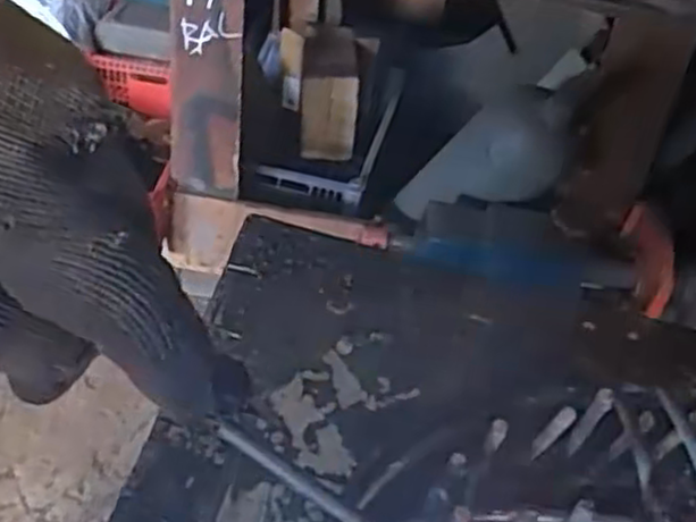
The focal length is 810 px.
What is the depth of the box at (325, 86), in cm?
169.9
